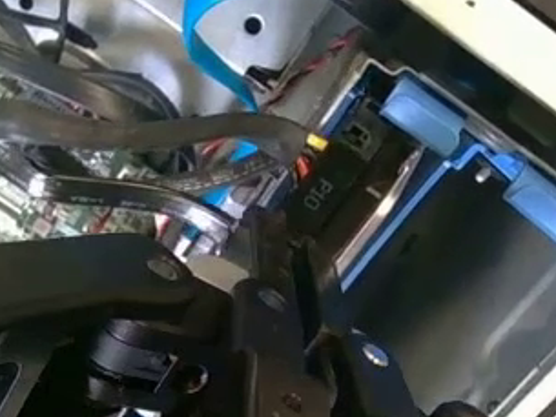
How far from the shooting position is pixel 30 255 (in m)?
0.098

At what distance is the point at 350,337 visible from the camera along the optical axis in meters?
0.127

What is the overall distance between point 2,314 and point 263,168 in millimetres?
94

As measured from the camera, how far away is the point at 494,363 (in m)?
0.174

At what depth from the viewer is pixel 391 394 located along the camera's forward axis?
0.373 ft

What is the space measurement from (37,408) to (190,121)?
8.4 cm

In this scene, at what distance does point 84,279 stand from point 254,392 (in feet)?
0.095

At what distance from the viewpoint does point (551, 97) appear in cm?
12.9

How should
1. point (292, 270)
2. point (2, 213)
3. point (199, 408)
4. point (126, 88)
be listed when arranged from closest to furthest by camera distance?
point (199, 408) < point (292, 270) < point (126, 88) < point (2, 213)

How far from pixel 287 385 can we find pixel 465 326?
0.399 feet

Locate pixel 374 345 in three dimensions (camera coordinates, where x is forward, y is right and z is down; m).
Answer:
(0.128, 0.017, 0.025)

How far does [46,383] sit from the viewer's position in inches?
3.98

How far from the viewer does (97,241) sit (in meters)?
0.110

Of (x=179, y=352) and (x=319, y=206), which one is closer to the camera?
(x=179, y=352)

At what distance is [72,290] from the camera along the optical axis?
0.095 m

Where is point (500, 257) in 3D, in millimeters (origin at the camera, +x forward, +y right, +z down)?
(210, 64, 15)

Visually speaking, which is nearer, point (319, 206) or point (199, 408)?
point (199, 408)
